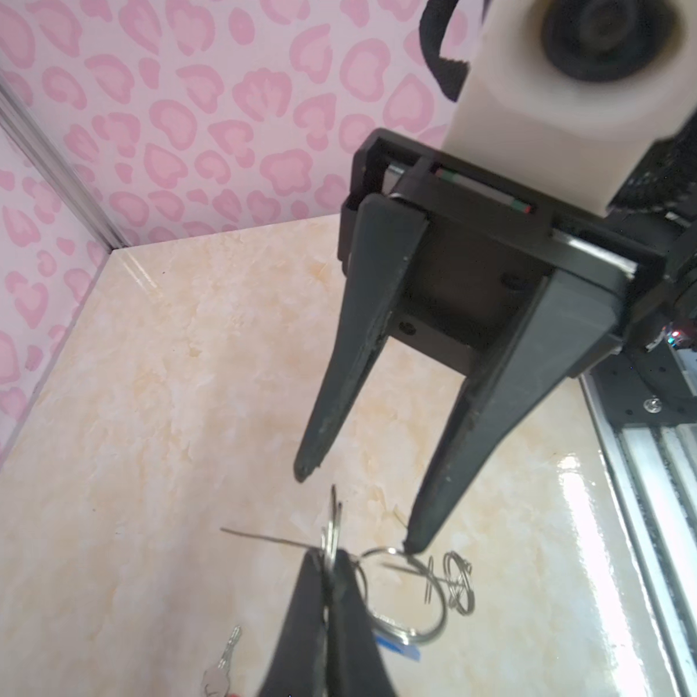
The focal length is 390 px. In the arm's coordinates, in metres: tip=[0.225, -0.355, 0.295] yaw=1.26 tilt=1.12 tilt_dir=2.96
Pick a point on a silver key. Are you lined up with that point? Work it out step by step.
Silver key: at (224, 655)
Going straight down, the gripper lands at: (408, 632)
Offset right in the image: about -0.160 m
Offset up in the image: about -0.014 m
Image right, in the arm's axes = (cos(yaw), sin(yaw)) = (cos(1.26), sin(1.26)) = (0.306, 0.952)
Image up, in the arm's axes = (-sin(yaw), cos(yaw)) = (-0.952, 0.306)
Move = offset right * image right + offset up * image up = -0.160 * (0.306, 0.952) + (-0.014) * (-0.952, 0.306) = (-0.036, -0.157) m
Goal = tip + move = (0.225, -0.355) + (-0.036, -0.157) = (0.189, -0.512) m
Length of the move = sqrt((-0.036)^2 + (-0.157)^2) = 0.161 m
Lined up (within 0.02 m)? 0.161 >= 0.02, so no
